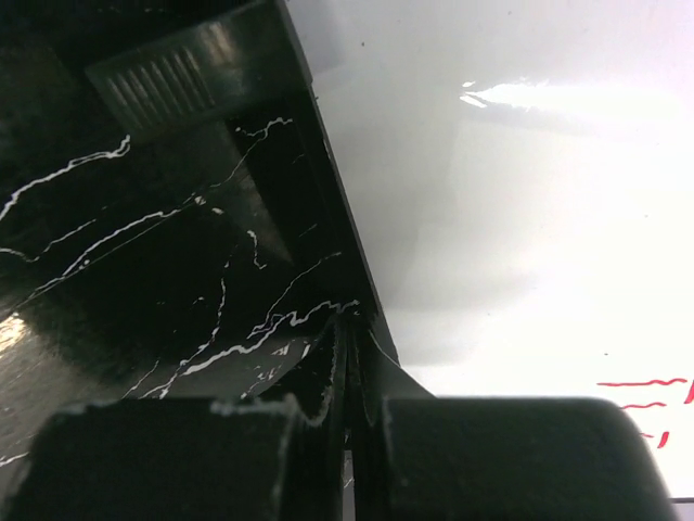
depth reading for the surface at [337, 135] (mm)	110
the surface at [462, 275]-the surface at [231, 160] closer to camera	surface at [231, 160]
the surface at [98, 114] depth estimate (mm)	80
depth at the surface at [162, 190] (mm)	93
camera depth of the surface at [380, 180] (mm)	119
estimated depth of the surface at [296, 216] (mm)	118
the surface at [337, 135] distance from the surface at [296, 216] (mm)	25
